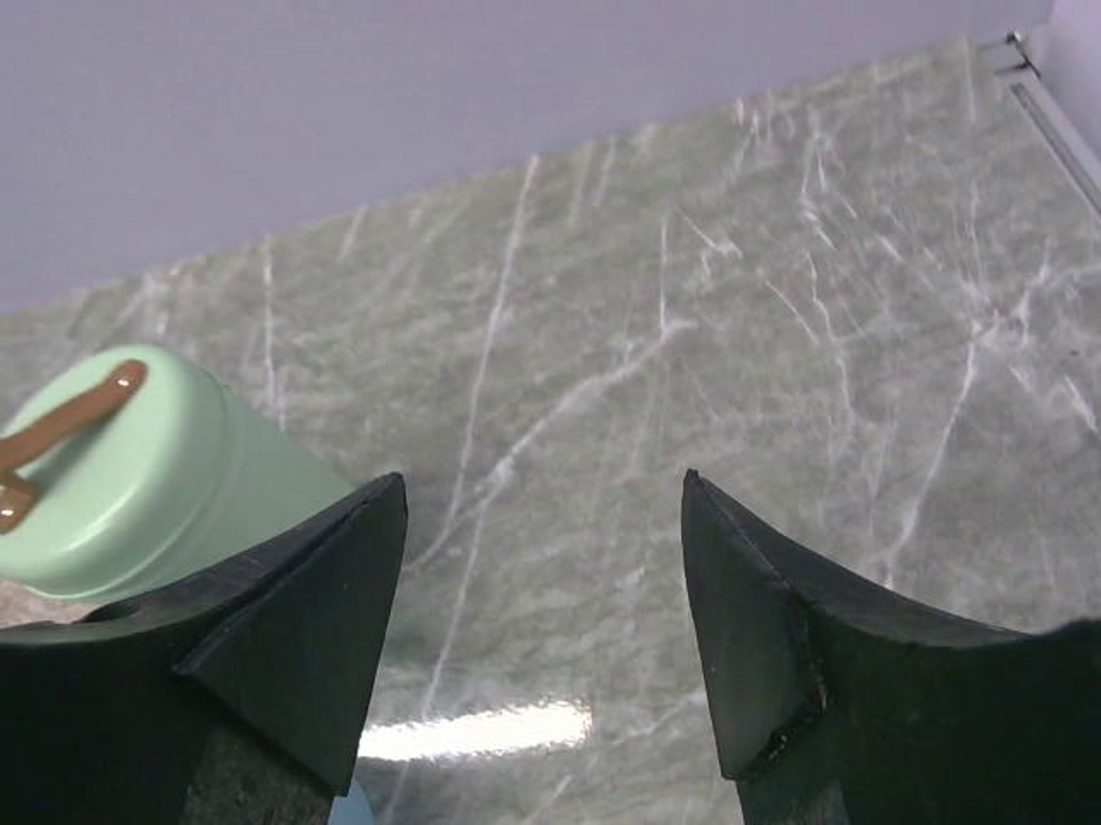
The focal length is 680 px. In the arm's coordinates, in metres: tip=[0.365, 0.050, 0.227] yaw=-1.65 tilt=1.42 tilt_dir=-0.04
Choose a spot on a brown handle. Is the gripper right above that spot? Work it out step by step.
Brown handle: at (97, 403)
Where the gripper would land: (681, 667)
Offset right in the picture ≈ -0.201 m
Offset up in the picture ≈ 0.079 m
Picture right, in the arm's axes = (cos(yaw), sin(yaw)) = (cos(-1.65), sin(-1.65)) = (-0.079, -0.997)
Picture up, in the arm's axes = (-sin(yaw), cos(yaw)) = (0.997, -0.079)
Move = offset right × picture right + offset up × picture up = -0.201 × (-0.079, -0.997) + 0.079 × (0.997, -0.079) = (0.095, 0.194) m
New position = tip + move = (0.365, 0.050) + (0.095, 0.194) = (0.460, 0.244) m
Distance to move = √(0.095² + 0.194²) = 0.216 m
Lined up (within 0.02 m)? 0.216 ≥ 0.02, so no
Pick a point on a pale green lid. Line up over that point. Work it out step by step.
Pale green lid: at (128, 482)
Where the gripper would land: (681, 667)
Offset right in the picture ≈ -0.178 m
Offset up in the picture ≈ 0.045 m
Picture right, in the arm's axes = (cos(yaw), sin(yaw)) = (cos(-1.65), sin(-1.65)) = (-0.079, -0.997)
Picture up, in the arm's axes = (-sin(yaw), cos(yaw)) = (0.997, -0.079)
Move = offset right × picture right + offset up × picture up = -0.178 × (-0.079, -0.997) + 0.045 × (0.997, -0.079) = (0.059, 0.174) m
New position = tip + move = (0.365, 0.050) + (0.059, 0.174) = (0.424, 0.224) m
Distance to move = √(0.059² + 0.174²) = 0.184 m
Lined up already (within 0.02 m)? 0.184 ≥ 0.02, so no
